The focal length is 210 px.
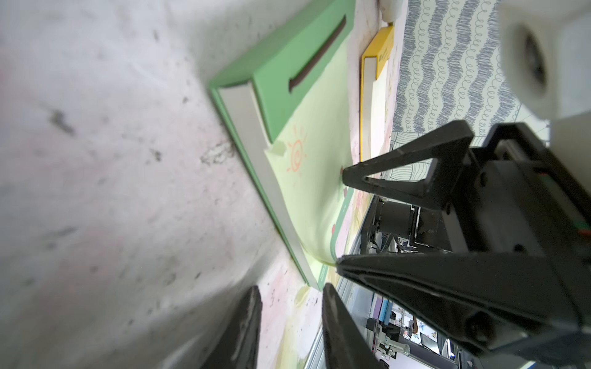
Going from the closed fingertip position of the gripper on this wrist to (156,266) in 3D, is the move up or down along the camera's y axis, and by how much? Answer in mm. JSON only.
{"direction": "up", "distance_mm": 29}

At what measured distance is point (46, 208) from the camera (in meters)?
0.04

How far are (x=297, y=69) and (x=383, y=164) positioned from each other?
0.10m

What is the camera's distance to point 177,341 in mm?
64

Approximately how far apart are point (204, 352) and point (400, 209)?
0.39 metres

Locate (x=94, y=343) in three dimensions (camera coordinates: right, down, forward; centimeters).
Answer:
(-4.3, 3.4, 4.5)

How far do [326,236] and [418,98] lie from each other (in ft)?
1.96

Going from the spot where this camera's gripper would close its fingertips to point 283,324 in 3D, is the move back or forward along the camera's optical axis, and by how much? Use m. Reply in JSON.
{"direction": "forward", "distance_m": 0.036}

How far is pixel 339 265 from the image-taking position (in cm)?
11.3

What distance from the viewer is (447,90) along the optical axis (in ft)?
1.76

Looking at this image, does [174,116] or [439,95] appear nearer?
[174,116]

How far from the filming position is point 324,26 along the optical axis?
75 millimetres

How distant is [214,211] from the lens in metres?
0.07

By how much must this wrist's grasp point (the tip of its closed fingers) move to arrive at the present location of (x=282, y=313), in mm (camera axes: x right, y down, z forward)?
(-5, 27, 32)

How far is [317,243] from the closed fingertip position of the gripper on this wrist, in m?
0.04

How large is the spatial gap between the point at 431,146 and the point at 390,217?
0.29 metres

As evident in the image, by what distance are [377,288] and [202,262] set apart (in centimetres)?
9.4

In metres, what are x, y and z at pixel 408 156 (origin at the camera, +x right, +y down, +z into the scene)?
(0.077, -0.014, 0.135)

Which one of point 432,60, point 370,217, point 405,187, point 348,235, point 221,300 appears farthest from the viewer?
point 432,60

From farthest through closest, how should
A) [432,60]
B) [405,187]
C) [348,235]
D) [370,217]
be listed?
[432,60], [370,217], [348,235], [405,187]

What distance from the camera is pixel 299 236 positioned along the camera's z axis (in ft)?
0.33

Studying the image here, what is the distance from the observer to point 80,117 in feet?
0.12

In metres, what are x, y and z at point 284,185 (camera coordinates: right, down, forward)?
(-0.002, 0.002, 0.080)

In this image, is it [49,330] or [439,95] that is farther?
[439,95]

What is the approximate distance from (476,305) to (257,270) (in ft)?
0.29

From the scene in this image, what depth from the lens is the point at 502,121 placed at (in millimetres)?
509

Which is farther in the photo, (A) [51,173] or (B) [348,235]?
(B) [348,235]
